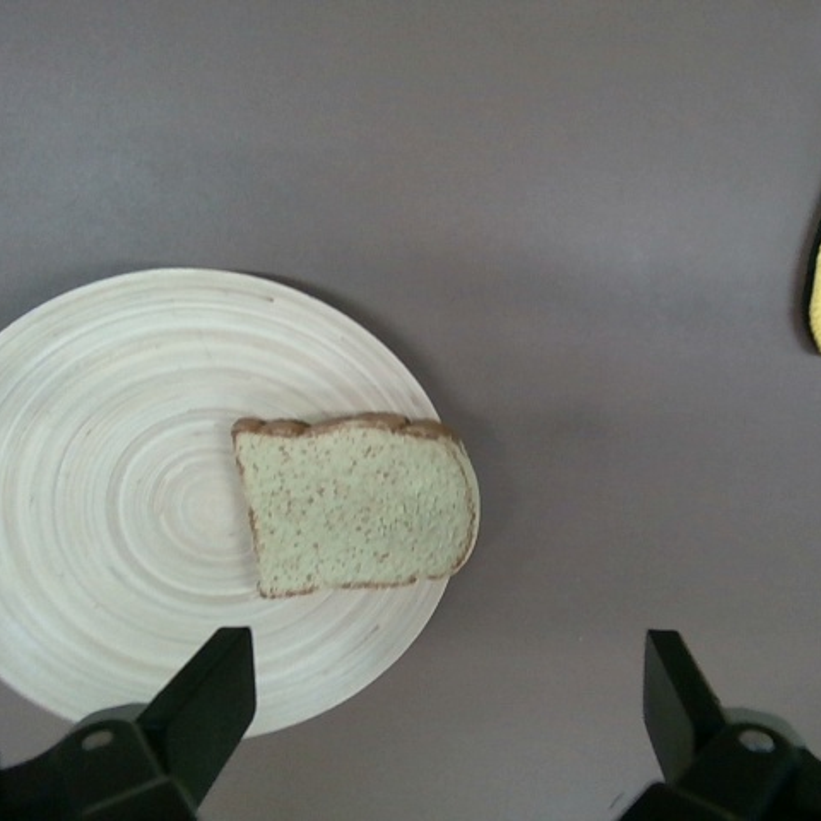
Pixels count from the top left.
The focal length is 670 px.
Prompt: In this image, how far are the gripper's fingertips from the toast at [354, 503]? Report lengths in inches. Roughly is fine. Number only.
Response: 10

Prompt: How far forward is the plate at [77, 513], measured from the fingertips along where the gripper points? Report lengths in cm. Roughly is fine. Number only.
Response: 24

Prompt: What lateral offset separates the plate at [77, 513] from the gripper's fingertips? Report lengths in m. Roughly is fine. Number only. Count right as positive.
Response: -0.24

